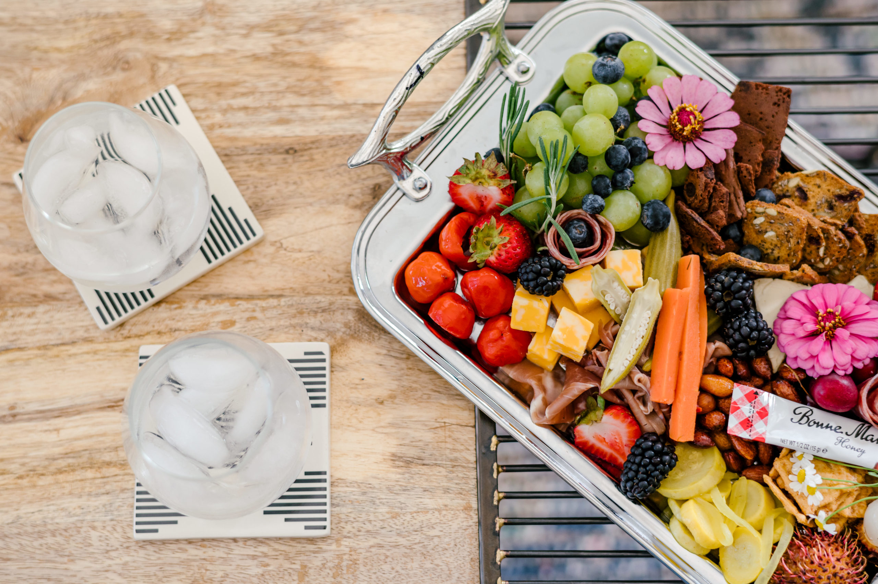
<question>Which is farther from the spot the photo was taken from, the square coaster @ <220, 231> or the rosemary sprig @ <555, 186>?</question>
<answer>square coaster</answer>
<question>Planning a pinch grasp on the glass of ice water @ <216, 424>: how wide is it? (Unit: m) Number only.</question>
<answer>0.088</answer>
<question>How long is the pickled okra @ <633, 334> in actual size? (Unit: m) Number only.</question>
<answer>0.061</answer>
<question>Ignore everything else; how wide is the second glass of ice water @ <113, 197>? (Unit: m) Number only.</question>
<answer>0.091</answer>
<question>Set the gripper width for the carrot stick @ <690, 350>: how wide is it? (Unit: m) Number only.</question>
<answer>0.012</answer>
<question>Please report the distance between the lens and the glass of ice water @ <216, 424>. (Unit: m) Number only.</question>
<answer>0.342</answer>
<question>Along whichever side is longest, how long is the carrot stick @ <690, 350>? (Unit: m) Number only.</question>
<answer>0.094</answer>
